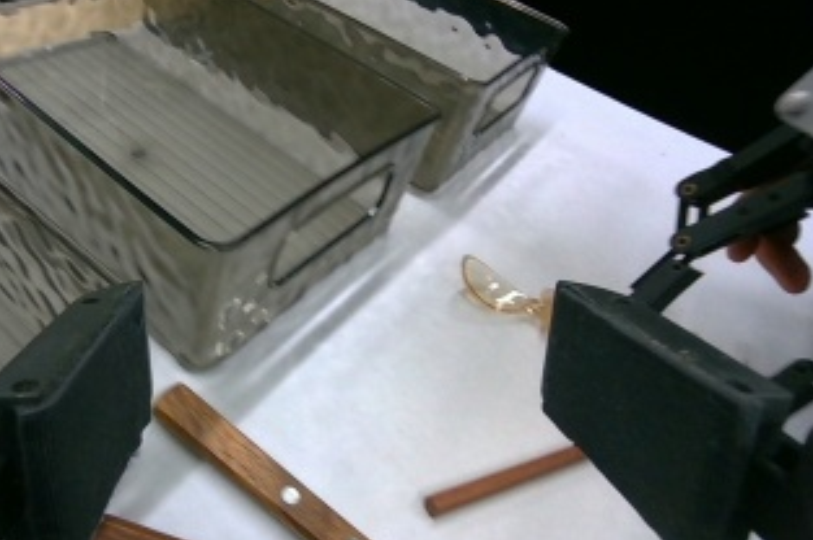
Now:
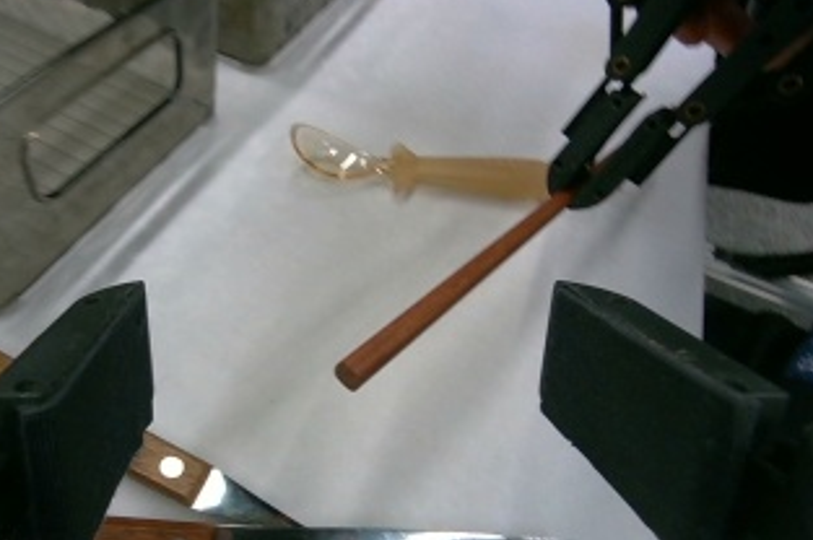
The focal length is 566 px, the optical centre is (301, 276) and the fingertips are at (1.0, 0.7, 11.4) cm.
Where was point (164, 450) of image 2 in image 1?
[348, 530]
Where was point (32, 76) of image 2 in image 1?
[304, 197]
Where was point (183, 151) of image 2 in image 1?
[360, 257]
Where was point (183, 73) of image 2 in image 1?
[384, 198]
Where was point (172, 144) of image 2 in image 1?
[355, 249]
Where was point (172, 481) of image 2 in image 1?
out of view
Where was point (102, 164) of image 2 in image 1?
[315, 262]
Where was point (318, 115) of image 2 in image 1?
[476, 247]
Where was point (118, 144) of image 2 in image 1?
[329, 247]
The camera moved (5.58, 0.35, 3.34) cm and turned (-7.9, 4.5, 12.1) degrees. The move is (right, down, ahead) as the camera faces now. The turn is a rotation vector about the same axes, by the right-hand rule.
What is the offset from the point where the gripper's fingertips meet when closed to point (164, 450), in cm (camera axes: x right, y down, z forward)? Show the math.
Match in image 1: (348, 530)
Lens distortion: small
Corrected for the turn = (348, 530) rotated by (7.9, -4.5, -12.1) degrees = (344, 431)
Disparity in x = 344 − 164 = 180 px
Pixels from centre = 344 − 301 = 43 px
Depth = (focal length × move right − pixels from centre × move ahead) / disparity = (566 × 5.58 − 43 × 3.34) / 180 = (3158.28 − 143.62) / 180 = 3014.66 / 180 = 16.7 cm
Right of the camera = (x − centre x) × depth / focal length = (164 − 301) × 16.7 / 566 = -4.0 cm
Down from the camera = (y − centre y) × depth / focal length = (450 − 276) × 16.7 / 566 = 5.1 cm
From the fingertips = (right, down, depth) − fingertips = (-4.0, 5.1, 16.7) − (1.0, 0.7, 11.4) = (-5.0, 4.4, 5.3) cm
Between the fingers? no
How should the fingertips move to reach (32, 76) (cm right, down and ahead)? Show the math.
Match in image 1: (304, 197)
Lens distortion: small
Corrected for the turn = (304, 197) rotated by (7.9, -4.5, -12.1) degrees = (234, 121)
Disparity in x = 234 − 32 = 202 px
Pixels from centre = 234 − 301 = -67 px
Depth = (focal length × move right − pixels from centre × move ahead) / disparity = (566 × 5.58 − (-67) × 3.34) / 202 = (3158.28 − (-223.78)) / 202 = 3382.06 / 202 = 16.7 cm
Right of the camera = (x − centre x) × depth / focal length = (32 − 301) × 16.7 / 566 = -7.9 cm
Down from the camera = (y − centre y) × depth / focal length = (76 − 276) × 16.7 / 566 = -5.9 cm
From the fingertips = (right, down, depth) − fingertips = (-7.9, -5.9, 16.7) − (1.0, 0.7, 11.4) = (-8.9, -6.6, 5.3) cm
Between the fingers? no
